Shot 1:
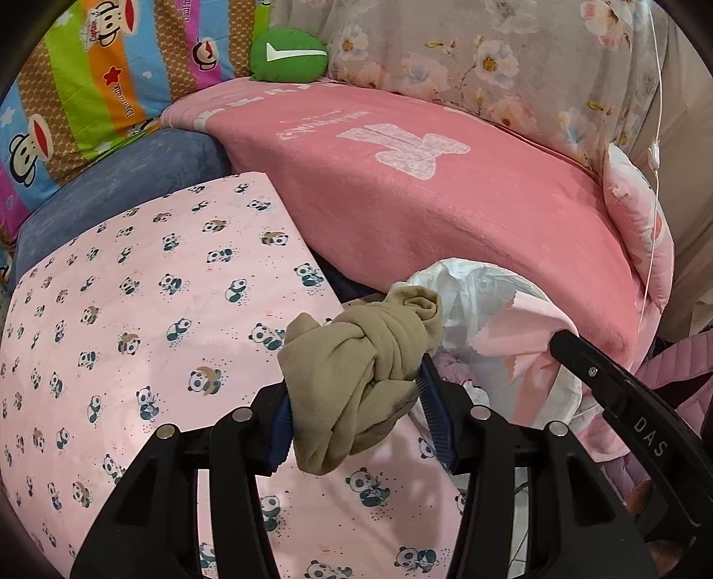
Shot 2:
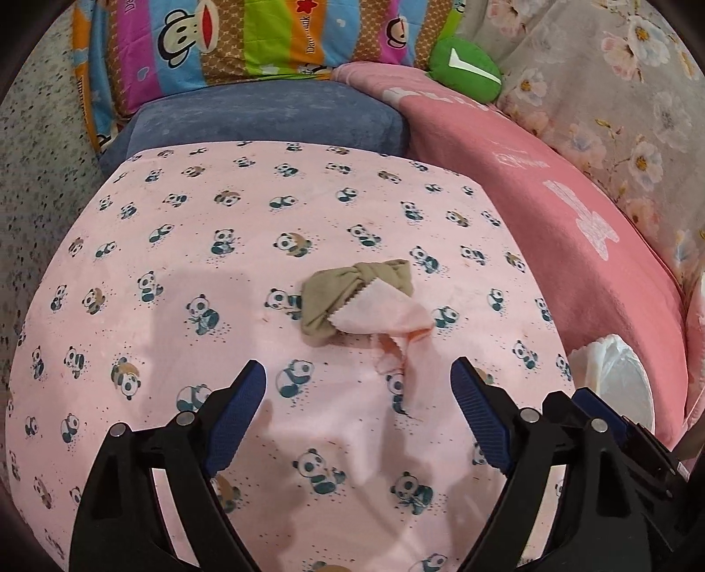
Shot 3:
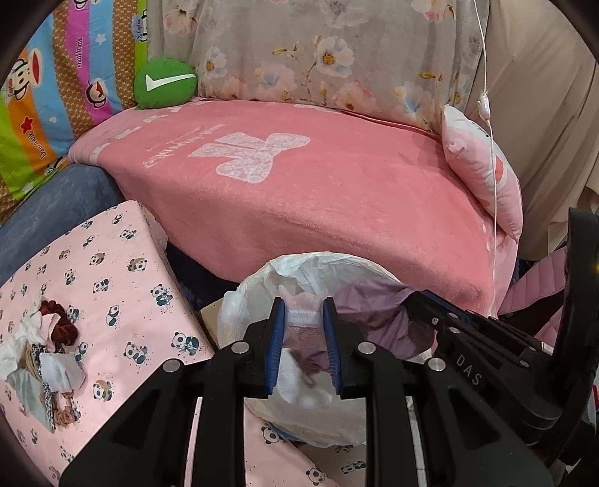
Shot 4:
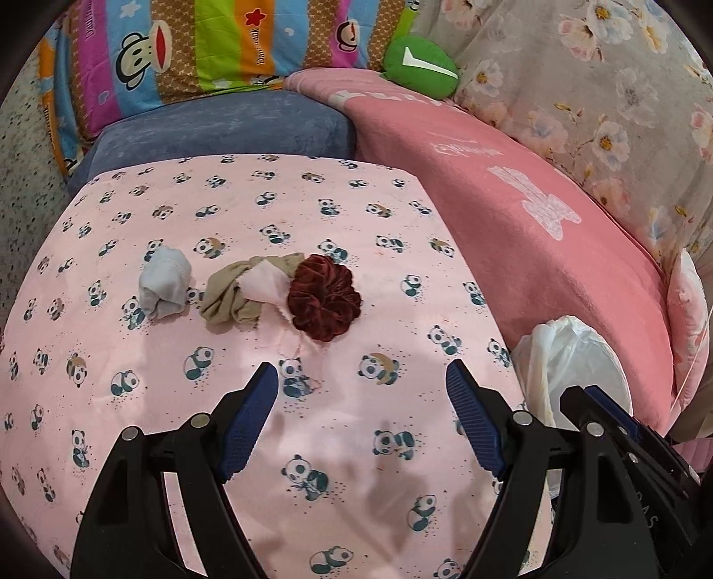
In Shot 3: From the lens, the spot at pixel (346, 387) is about 0.063 meters away.
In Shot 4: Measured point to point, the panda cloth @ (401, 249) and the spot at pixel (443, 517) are 0.290 meters apart.
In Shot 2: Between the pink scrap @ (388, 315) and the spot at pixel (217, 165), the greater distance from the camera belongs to the spot at pixel (217, 165).
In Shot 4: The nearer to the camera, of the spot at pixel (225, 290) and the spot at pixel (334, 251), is the spot at pixel (225, 290).
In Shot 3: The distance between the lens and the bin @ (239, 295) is 0.255 meters.
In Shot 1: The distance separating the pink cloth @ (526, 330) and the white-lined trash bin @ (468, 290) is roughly 0.216 meters.
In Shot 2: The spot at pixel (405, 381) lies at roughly 0.204 meters from the camera.
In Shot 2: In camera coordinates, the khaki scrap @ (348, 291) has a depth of 0.205 meters.
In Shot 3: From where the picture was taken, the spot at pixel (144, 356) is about 0.198 meters away.
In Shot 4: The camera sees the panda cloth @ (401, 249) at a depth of 0.330 meters.
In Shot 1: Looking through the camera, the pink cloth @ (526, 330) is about 0.140 meters away.
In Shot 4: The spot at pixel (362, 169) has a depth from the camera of 0.442 meters.
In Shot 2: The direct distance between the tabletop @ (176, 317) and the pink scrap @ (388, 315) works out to 0.175 meters.
